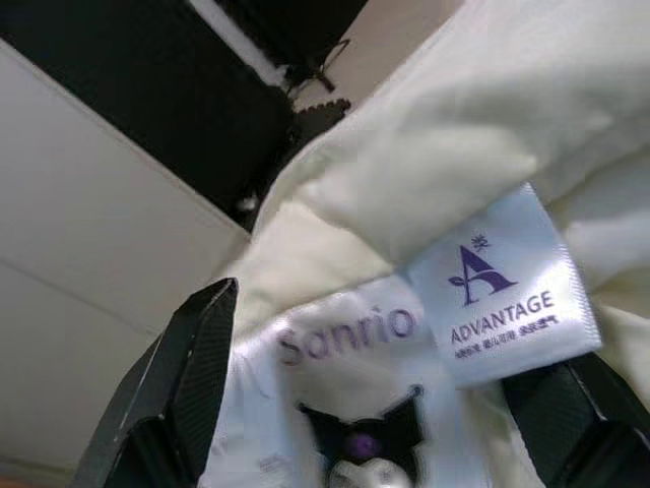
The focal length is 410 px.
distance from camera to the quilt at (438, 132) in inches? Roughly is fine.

4

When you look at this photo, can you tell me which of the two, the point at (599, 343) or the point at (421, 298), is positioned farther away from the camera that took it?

point at (421, 298)

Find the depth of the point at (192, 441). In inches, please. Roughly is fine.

3

